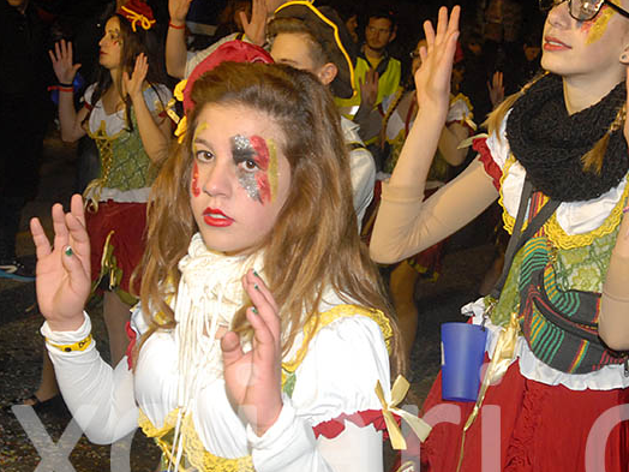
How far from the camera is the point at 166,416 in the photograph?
2.21m

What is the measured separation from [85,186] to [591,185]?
418 cm

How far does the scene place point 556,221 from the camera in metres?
2.72

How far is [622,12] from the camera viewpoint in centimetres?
274

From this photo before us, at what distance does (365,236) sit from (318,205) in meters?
3.79

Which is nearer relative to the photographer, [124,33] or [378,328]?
[378,328]

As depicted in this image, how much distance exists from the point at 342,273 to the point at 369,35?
5.95 m

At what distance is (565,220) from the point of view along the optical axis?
8.87ft

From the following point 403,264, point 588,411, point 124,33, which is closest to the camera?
point 588,411

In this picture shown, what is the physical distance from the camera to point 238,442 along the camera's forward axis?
209cm

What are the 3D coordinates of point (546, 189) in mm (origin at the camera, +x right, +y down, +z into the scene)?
(568, -115, 2734)

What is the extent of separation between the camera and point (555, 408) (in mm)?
2705

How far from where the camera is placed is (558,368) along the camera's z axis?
2703mm

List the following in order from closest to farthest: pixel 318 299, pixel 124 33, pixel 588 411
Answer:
pixel 318 299 < pixel 588 411 < pixel 124 33

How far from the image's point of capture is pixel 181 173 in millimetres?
2369

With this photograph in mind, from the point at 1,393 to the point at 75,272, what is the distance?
3764 millimetres

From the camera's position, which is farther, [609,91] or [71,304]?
[609,91]

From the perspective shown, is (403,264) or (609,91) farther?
(403,264)

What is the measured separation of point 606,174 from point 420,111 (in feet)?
1.52

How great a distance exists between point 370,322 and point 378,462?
10.3 inches

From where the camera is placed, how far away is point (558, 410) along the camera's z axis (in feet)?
8.86

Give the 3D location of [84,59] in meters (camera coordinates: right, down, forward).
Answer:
(-1.60, -1.23, 7.81)

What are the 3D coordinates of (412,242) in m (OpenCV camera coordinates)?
(0.25, 0.02, 2.90)
